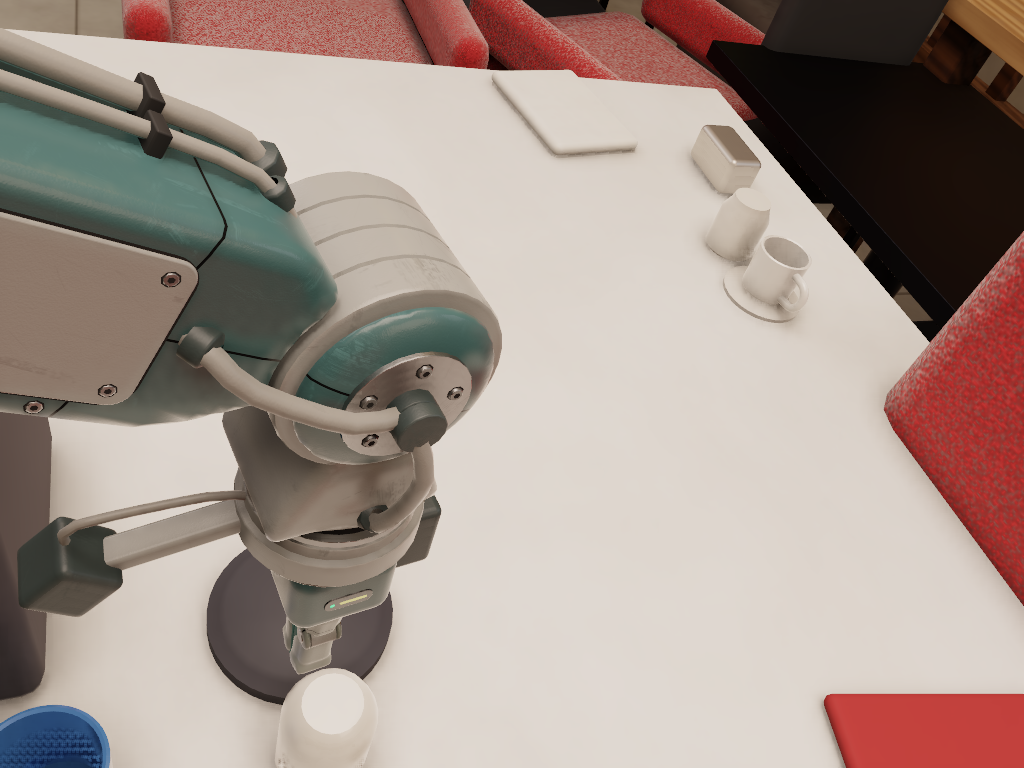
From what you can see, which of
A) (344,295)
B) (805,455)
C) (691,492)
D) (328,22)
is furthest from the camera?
(328,22)

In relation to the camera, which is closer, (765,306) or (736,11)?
(765,306)

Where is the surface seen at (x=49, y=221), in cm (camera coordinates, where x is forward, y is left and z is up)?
(16.2, 8.8, 3.1)

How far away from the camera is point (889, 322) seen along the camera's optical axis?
3.910 feet

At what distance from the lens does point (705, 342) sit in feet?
3.469

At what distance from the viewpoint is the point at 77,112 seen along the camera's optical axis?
6.91 inches

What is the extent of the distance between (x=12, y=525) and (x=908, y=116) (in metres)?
1.846

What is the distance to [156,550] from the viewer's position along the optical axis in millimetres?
292

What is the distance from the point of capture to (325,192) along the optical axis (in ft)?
0.796

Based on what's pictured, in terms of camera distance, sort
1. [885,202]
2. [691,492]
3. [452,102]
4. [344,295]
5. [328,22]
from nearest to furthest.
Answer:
[344,295], [691,492], [452,102], [885,202], [328,22]

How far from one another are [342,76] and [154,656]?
923mm

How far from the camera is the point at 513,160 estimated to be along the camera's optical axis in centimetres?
123.4

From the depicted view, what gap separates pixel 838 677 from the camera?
0.773 meters

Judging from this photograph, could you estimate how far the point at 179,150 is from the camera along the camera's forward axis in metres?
0.192

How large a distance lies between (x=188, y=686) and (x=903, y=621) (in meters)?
0.657

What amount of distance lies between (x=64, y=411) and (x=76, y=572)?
10.2cm

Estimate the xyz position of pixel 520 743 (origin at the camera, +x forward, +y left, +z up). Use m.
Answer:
(0.659, -0.007, -0.279)

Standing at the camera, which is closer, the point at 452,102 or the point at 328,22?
the point at 452,102

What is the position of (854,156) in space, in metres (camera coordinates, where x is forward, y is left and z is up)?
(1.604, -0.646, 0.429)

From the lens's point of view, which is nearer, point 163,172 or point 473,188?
point 163,172

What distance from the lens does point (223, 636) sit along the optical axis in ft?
2.098

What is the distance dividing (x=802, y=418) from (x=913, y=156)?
93.8 cm

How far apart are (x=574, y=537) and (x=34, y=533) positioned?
0.448 meters
